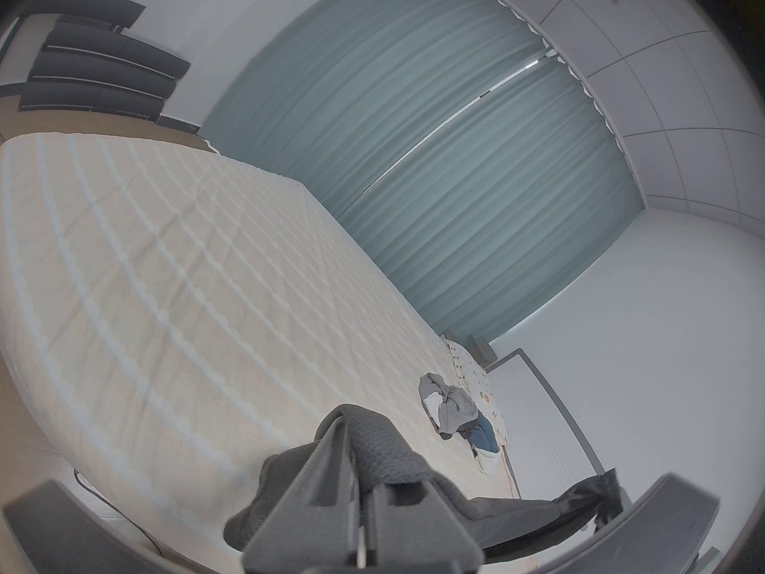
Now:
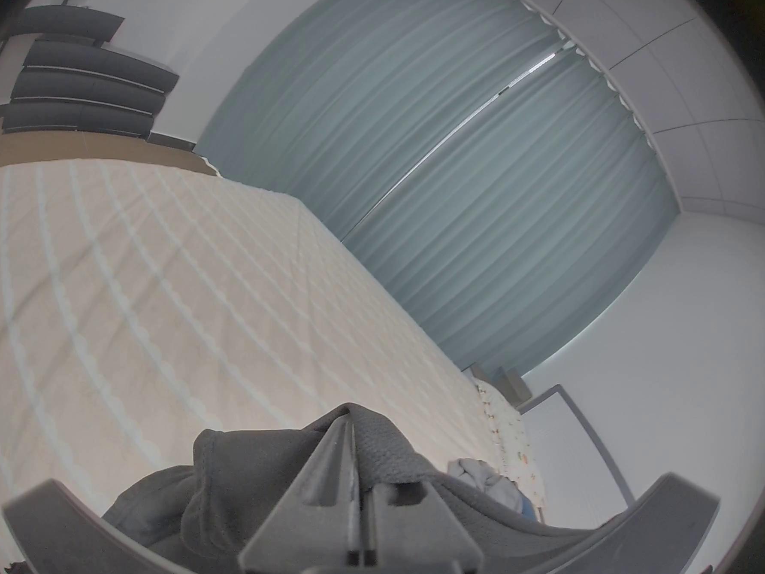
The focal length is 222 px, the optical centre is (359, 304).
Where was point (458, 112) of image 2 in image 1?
[441, 112]
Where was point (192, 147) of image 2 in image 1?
[196, 130]
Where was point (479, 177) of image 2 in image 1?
[455, 169]
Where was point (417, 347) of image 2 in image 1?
[398, 304]
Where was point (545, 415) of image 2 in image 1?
[508, 375]
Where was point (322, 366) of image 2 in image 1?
[336, 294]
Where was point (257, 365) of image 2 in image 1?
[302, 284]
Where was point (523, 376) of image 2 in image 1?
[490, 343]
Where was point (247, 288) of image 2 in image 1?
[287, 243]
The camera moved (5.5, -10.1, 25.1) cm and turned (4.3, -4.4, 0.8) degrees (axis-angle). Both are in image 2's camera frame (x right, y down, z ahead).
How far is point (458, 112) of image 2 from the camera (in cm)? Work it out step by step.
Same point in image 1: (441, 112)
Lens distortion: too large to triangulate
Depth: about 103.5 cm
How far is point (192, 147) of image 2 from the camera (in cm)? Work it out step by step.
Same point in image 1: (196, 130)
Lens distortion: too large to triangulate
Depth: about 148.0 cm
